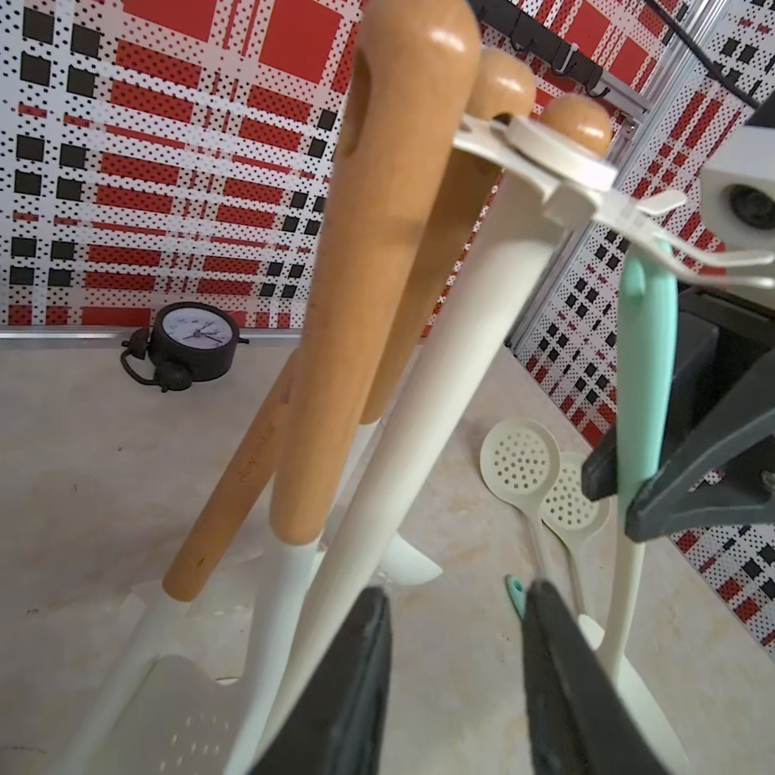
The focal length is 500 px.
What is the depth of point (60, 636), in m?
0.33
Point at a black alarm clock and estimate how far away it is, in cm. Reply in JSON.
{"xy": [188, 343], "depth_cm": 54.4}
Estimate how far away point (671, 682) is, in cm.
53.2
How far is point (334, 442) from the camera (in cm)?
11.9
